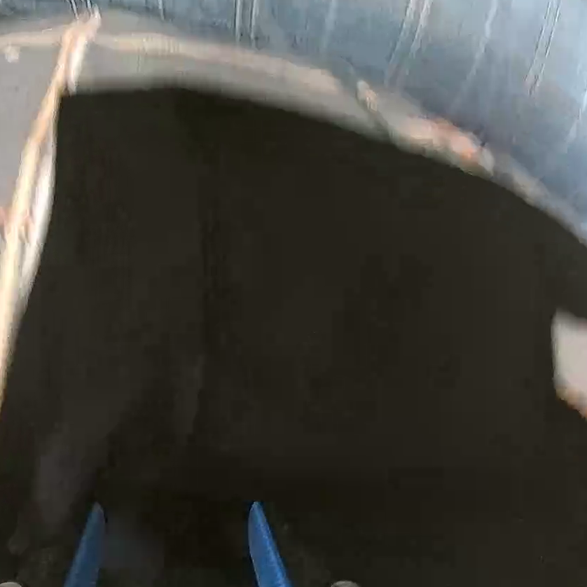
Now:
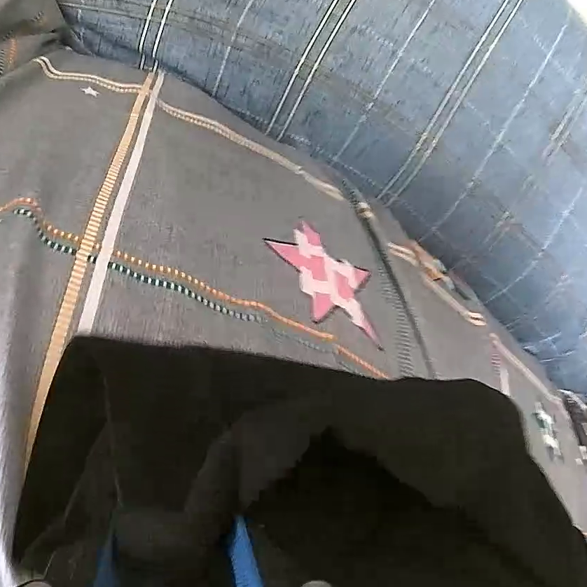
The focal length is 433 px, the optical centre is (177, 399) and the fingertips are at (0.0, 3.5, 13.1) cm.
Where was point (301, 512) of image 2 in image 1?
[333, 509]
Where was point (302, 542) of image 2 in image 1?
[335, 538]
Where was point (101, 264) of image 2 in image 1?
[35, 232]
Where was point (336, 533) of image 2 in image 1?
[375, 521]
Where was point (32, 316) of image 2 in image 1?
out of view
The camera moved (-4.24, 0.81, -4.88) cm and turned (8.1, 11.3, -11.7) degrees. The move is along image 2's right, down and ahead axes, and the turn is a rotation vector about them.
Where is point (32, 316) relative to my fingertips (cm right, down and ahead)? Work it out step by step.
Match in image 1: out of view, so can't triangulate
Depth by eye ≈ 18.6 cm
Right of the camera ≈ -6.6 cm
Down from the camera ≈ -3.7 cm
From the fingertips = (right, down, depth) - fingertips = (-6.6, -3.7, 18.6) - (0.0, 3.5, 13.1) = (-6.6, -7.2, 5.5) cm
Between the fingers? no
